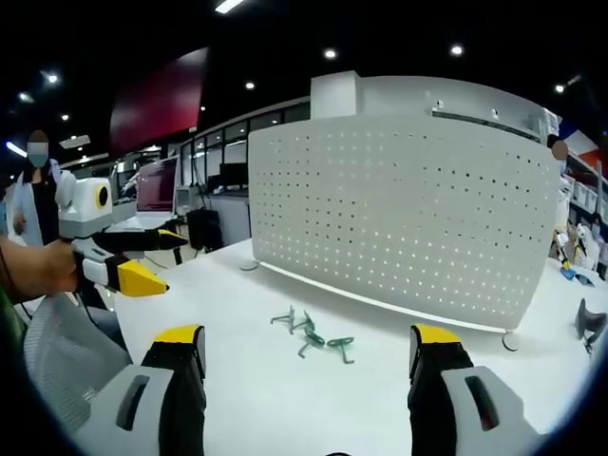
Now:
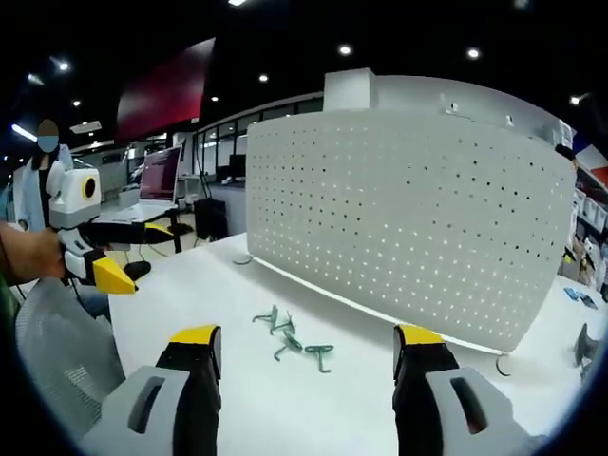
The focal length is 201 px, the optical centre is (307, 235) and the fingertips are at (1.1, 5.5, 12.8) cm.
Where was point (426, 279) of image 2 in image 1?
[430, 269]
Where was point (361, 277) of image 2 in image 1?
[370, 273]
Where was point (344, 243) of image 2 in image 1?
[351, 242]
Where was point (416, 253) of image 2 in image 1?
[419, 245]
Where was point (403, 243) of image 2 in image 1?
[406, 237]
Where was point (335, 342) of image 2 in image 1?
[354, 334]
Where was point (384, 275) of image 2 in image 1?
[391, 268]
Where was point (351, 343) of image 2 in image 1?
[369, 335]
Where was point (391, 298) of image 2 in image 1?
[400, 290]
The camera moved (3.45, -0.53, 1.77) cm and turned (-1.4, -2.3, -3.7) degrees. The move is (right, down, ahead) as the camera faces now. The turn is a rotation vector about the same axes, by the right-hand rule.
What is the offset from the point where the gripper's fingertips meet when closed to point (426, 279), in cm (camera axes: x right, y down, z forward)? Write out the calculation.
Match in image 1: (430, 269)
Lens distortion: too large to triangulate
Estimated depth ≈ 28.3 cm
Right of the camera ≈ 19.5 cm
Down from the camera ≈ 7.3 cm
From the fingertips = (right, down, depth) - fingertips = (19.5, 7.3, 28.3) - (1.1, 5.5, 12.8) = (18.4, 1.8, 15.5) cm
Would the fingertips close on that exact spot? no
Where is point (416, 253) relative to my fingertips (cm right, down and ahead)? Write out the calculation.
Match in image 1: (419, 245)
Lens distortion: too large to triangulate
Estimated depth ≈ 28.6 cm
Right of the camera ≈ 17.4 cm
Down from the camera ≈ 2.9 cm
From the fingertips = (right, down, depth) - fingertips = (17.4, 2.9, 28.6) - (1.1, 5.5, 12.8) = (16.3, -2.6, 15.8) cm
Would the fingertips close on that exact spot? no
